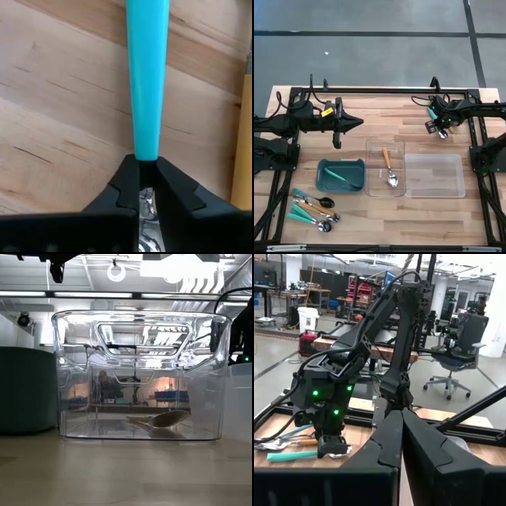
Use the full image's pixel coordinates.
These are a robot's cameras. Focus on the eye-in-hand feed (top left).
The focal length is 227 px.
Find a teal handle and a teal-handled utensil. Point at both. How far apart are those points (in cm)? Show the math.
Teal handle: at (145, 150), depth: about 9.5 cm
Teal-handled utensil: at (146, 70), depth: about 8.3 cm
Difference across the image: about 3.0 cm
Depth difference = 9.5 - 8.3 = 1.2 cm
Total distance = sqrt(difference across the image^2 + depth difference^2) = sqrt(3.0^2 + 1.2^2) = 3.2 cm
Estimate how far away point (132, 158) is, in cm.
10.0
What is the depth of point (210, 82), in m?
0.10
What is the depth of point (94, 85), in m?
0.10
